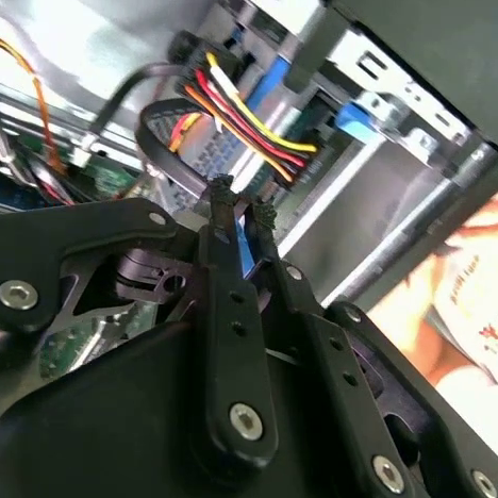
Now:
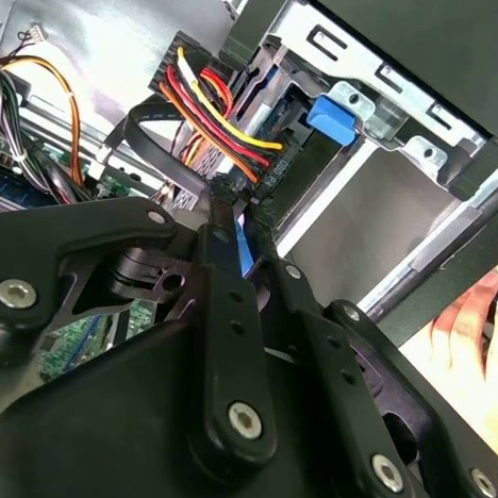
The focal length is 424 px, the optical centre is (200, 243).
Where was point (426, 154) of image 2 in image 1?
[421, 142]
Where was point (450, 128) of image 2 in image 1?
[448, 125]
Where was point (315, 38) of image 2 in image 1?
[363, 62]
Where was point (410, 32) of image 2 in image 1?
[436, 55]
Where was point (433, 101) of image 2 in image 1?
[440, 104]
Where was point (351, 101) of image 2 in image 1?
[373, 106]
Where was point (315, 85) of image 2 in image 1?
[343, 92]
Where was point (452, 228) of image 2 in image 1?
[437, 199]
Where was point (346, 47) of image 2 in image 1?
[386, 68]
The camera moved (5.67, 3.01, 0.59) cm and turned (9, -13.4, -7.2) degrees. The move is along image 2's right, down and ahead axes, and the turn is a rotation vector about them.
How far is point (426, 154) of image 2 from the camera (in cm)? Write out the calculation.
Same point in image 1: (421, 142)
Lens distortion: small
With the camera's turn undone = (421, 142) rotated by (-9, 13.4, 7.2) degrees = (569, 238)
Parallax in x = 569 - 426 = 143 px
Pixels from centre = 569 - 200 = 369 px
Depth = (focal length · move right - pixels from centre · move ahead) / parallax = (424 · 5.67 - 369 · 0.59) / 143 = (2404.08 - 217.71) / 143 = 2186.37 / 143 = 15.3 cm
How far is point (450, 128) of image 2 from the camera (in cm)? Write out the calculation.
Same point in image 1: (448, 125)
Lens distortion: small
With the camera's turn undone = (448, 125) rotated by (-9, 13.4, 7.2) degrees = (607, 222)
Parallax in x = 607 - 450 = 157 px
Pixels from centre = 607 - 200 = 407 px
Depth = (focal length · move right - pixels from centre · move ahead) / parallax = (424 · 5.67 - 407 · 0.59) / 157 = (2404.08 - 240.13) / 157 = 2163.95 / 157 = 13.8 cm
